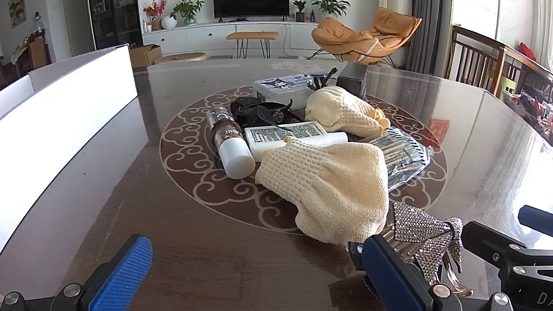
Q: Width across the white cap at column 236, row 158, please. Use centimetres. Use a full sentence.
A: The true width of the white cap at column 236, row 158 is 2.6 centimetres.
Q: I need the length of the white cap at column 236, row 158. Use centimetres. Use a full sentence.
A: At full length, the white cap at column 236, row 158 measures close to 3.9 centimetres.
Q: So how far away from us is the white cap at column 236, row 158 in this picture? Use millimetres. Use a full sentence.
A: The camera is separated from the white cap at column 236, row 158 by 215 millimetres.
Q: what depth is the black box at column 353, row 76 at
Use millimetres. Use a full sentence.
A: Seen from the camera, the black box at column 353, row 76 lies at a depth of 295 millimetres.
